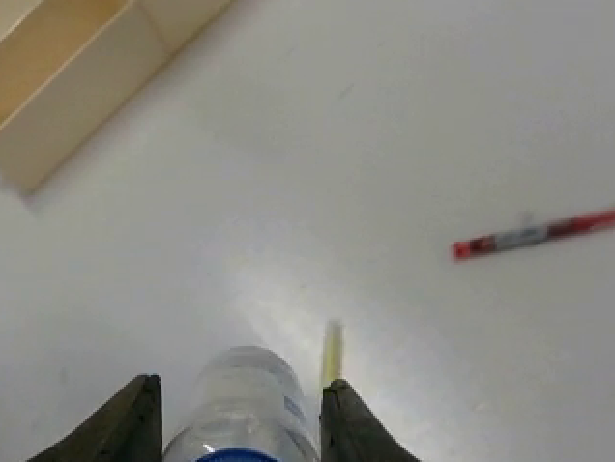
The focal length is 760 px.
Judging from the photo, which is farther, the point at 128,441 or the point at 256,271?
the point at 256,271

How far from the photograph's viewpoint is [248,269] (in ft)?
1.751

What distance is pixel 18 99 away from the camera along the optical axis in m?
0.637

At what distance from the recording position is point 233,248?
54.4 cm

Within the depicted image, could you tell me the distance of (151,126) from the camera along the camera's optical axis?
613mm

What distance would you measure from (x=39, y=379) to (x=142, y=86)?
0.254 m

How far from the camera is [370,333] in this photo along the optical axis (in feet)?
1.609

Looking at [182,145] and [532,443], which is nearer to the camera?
[532,443]

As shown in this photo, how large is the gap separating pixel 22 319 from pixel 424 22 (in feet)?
1.240

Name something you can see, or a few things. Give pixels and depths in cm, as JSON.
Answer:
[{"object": "table", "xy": [563, 53], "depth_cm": 54.7}, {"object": "wooden tray", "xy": [115, 66], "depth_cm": 60.0}]

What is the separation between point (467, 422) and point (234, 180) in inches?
9.61

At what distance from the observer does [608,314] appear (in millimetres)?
459

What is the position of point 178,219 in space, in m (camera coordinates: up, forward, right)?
(0.008, 0.567, -0.096)

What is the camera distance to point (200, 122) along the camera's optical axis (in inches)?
23.71

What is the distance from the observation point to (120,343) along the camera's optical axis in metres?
0.533

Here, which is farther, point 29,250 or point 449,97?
point 29,250

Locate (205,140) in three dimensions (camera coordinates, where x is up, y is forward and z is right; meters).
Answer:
(0.069, 0.593, -0.079)

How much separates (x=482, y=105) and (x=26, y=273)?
36.3cm
